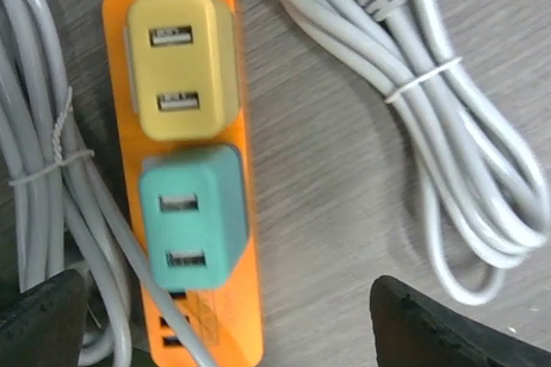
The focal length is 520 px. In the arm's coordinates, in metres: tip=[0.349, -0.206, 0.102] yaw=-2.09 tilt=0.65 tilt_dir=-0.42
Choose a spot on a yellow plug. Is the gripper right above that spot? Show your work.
Yellow plug: at (180, 24)
Spot straight below the gripper: (229, 268)
Gap right in the picture ≈ -0.013 m
Gap up in the picture ≈ 0.071 m
Picture right, in the arm's axes = (cos(yaw), sin(yaw)) = (cos(-2.09), sin(-2.09)) = (-0.496, -0.868)
Picture up, in the arm's axes = (-sin(yaw), cos(yaw)) = (0.868, -0.496)
Move = gap right × picture right + gap up × picture up = -0.013 × (-0.496, -0.868) + 0.071 × (0.868, -0.496) = (0.068, -0.024) m
New position = tip + move = (0.349, -0.206) + (0.068, -0.024) = (0.417, -0.230) m
Length of the move = √(0.068² + (-0.024)²) = 0.072 m
Lined up (within 0.02 m)? 0.072 ≥ 0.02, so no
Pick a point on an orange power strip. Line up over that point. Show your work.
Orange power strip: at (222, 310)
Spot straight below the gripper: (229, 268)
Gap right in the picture ≈ -0.007 m
Gap up in the picture ≈ -0.034 m
Picture right, in the arm's axes = (cos(yaw), sin(yaw)) = (cos(-2.09), sin(-2.09)) = (-0.496, -0.868)
Picture up, in the arm's axes = (-sin(yaw), cos(yaw)) = (0.868, -0.496)
Move = gap right × picture right + gap up × picture up = -0.007 × (-0.496, -0.868) + (-0.034) × (0.868, -0.496) = (-0.026, 0.023) m
New position = tip + move = (0.349, -0.206) + (-0.026, 0.023) = (0.323, -0.183) m
Length of the move = √((-0.026)² + 0.023²) = 0.035 m
Lined up to begin with (within 0.02 m)? 0.035 ≥ 0.02, so no
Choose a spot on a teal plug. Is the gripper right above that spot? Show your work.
Teal plug: at (191, 179)
Spot straight below the gripper: (229, 268)
Gap right in the picture ≈ -0.011 m
Gap up in the picture ≈ 0.029 m
Picture right, in the arm's axes = (cos(yaw), sin(yaw)) = (cos(-2.09), sin(-2.09)) = (-0.496, -0.868)
Picture up, in the arm's axes = (-sin(yaw), cos(yaw)) = (0.868, -0.496)
Move = gap right × picture right + gap up × picture up = -0.011 × (-0.496, -0.868) + 0.029 × (0.868, -0.496) = (0.031, -0.005) m
New position = tip + move = (0.349, -0.206) + (0.031, -0.005) = (0.380, -0.211) m
Length of the move = √(0.031² + (-0.005)²) = 0.031 m
Lined up (within 0.02 m)? 0.031 ≥ 0.02, so no
